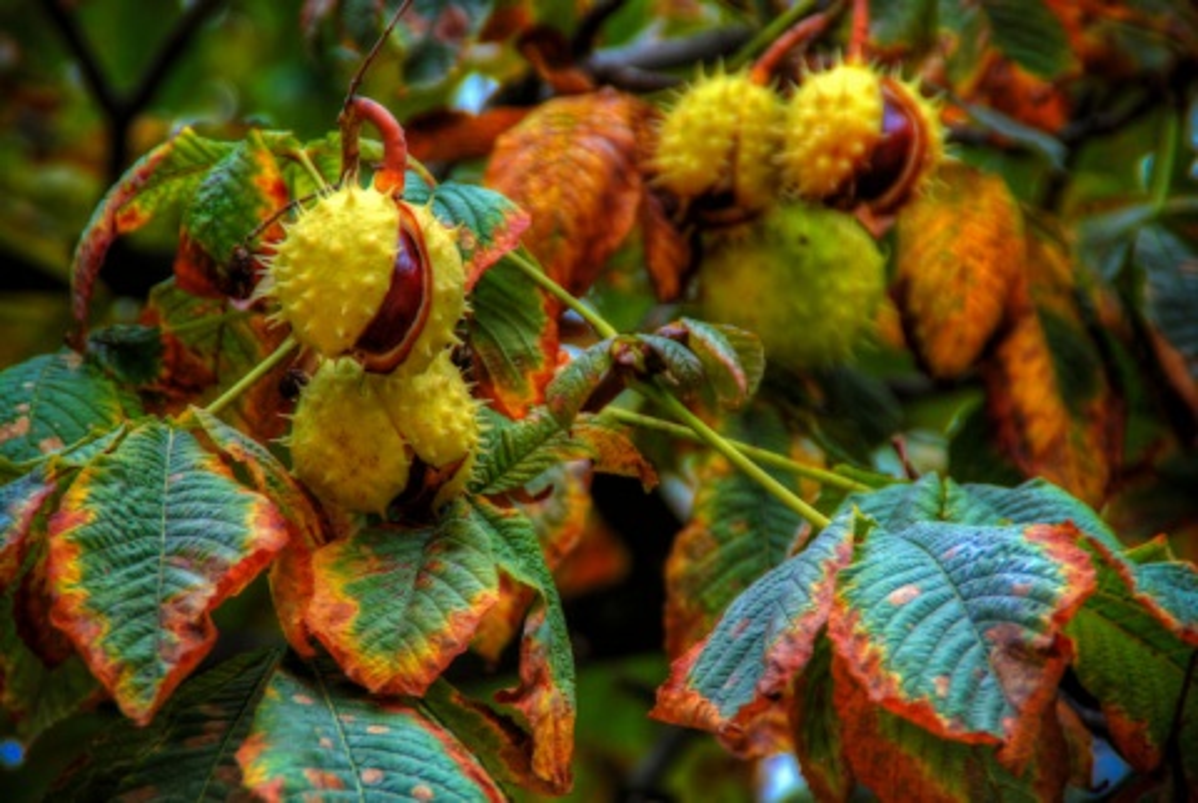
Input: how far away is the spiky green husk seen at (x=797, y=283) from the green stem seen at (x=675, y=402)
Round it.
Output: 0.10 metres.
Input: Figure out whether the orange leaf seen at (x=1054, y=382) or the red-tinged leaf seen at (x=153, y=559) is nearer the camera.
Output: The red-tinged leaf.
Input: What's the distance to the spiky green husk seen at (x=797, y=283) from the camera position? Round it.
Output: 0.74 metres.
